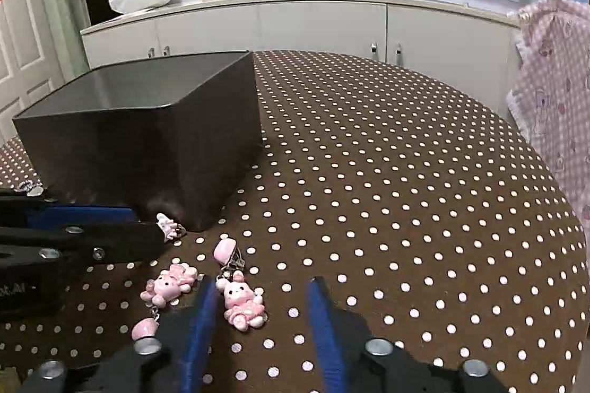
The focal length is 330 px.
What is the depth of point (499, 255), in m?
0.125
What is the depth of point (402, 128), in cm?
22.7
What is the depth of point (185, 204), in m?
0.153
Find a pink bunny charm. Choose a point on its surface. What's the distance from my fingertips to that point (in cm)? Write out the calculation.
Where the fingertips would meet: pixel (263, 295), depth ≈ 12.9 cm
Pink bunny charm: pixel (245, 312), depth ≈ 12.0 cm
Forward = object depth - fingertip depth = 12.0 - 12.9 = -0.9 cm
Right of the fingertips ≈ -0.7 cm
Down from the fingertips ≈ 0.4 cm
Total distance = √(forward² + right² + down²) = √((-0.9)² + (-0.7)² + 0.4²) = 1.2 cm
